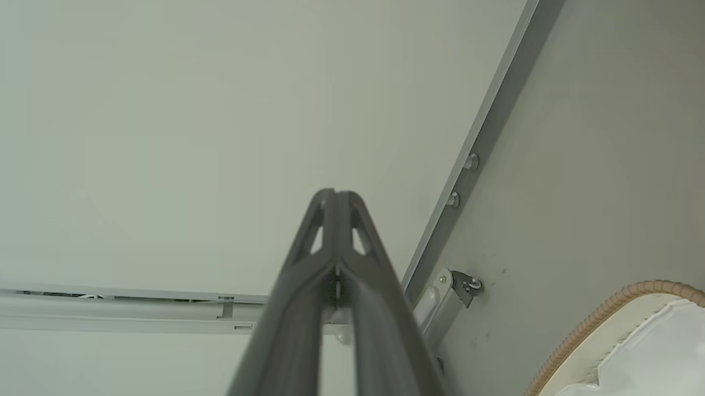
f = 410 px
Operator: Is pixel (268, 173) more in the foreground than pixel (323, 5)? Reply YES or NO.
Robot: NO.
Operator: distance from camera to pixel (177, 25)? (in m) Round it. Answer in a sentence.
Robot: The estimated depth of pixel (177, 25) from the camera is 0.56 m.
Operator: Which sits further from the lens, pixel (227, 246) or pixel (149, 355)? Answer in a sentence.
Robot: Looking at pixel (149, 355) and pixel (227, 246), the one further back is pixel (227, 246).
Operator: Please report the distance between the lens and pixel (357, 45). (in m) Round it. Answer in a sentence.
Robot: Pixel (357, 45) is at a depth of 0.63 m.
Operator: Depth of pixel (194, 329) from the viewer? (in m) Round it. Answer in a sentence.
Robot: Seen from the camera, pixel (194, 329) lies at a depth of 0.78 m.
